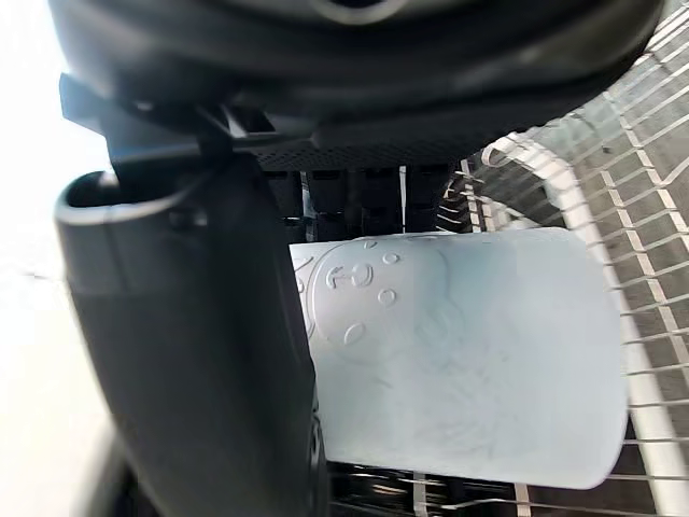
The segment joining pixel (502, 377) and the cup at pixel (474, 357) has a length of 7 mm.
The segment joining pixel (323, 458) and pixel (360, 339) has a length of 29 mm.
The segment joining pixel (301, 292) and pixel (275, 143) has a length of 44 mm.
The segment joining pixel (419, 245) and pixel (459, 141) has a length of 31 mm.
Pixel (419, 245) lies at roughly 88 mm from the camera.
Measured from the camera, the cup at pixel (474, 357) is 77 mm away.
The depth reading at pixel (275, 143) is 63 mm.
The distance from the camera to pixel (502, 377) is 75 mm.
